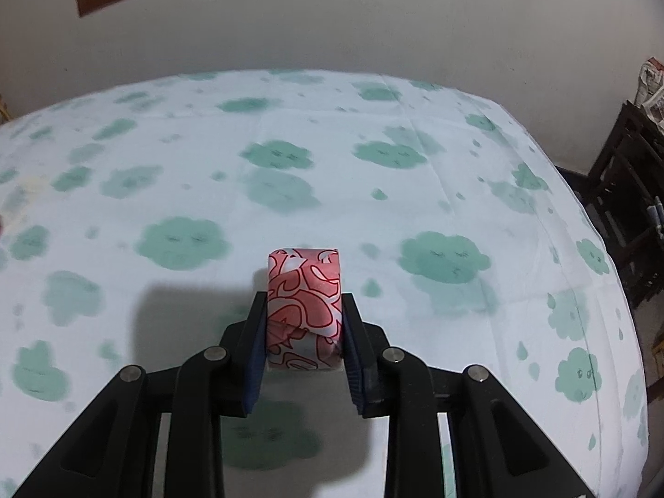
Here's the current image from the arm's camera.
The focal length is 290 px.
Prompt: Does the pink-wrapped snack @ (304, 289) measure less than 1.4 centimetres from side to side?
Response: no

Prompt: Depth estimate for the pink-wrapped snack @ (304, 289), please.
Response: 4.3 inches

